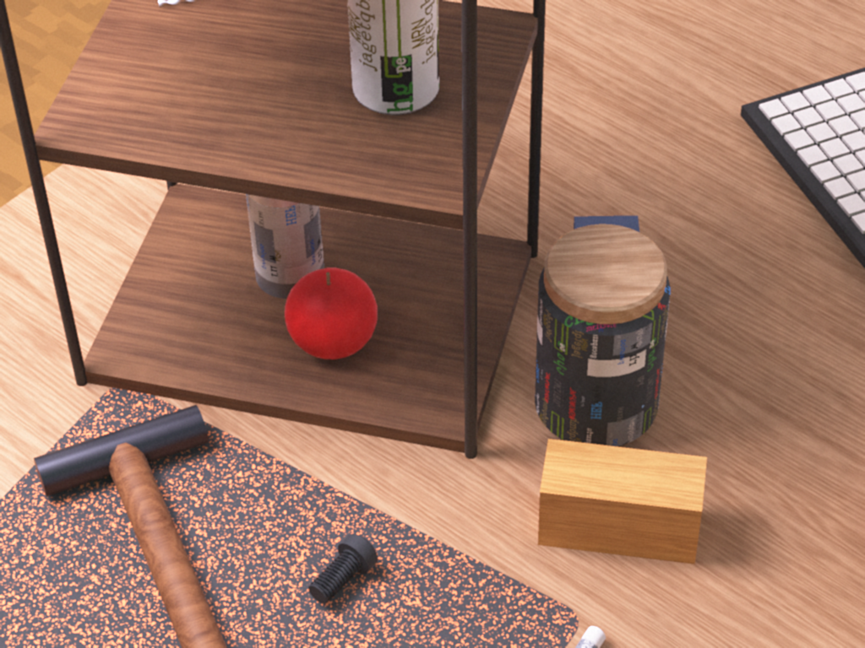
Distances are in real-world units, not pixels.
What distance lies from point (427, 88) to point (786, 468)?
0.35 m

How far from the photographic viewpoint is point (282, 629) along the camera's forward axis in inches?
48.06

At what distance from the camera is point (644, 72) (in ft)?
5.14

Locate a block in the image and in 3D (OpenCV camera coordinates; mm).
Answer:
(621, 501), at (115, 108, 1215)

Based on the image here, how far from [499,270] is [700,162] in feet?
0.64

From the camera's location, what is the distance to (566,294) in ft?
4.00

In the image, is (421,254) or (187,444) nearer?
(187,444)

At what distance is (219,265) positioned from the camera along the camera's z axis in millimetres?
1415

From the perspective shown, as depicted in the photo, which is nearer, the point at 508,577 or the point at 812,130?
the point at 508,577

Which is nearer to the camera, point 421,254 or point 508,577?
point 508,577

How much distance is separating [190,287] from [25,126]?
0.811ft

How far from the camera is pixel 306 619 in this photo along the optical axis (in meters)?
1.23

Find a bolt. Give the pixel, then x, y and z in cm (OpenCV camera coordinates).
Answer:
[344,567], at (-5.4, 15.0, 122.9)

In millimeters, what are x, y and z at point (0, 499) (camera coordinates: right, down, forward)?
(-279, 114, 1292)

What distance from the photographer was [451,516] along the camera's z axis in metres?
1.28

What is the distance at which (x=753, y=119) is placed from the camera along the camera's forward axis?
151.0cm

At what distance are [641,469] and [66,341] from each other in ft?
1.38

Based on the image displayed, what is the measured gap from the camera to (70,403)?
1.35 m

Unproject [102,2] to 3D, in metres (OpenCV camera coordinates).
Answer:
(-0.497, -0.484, 3.010)
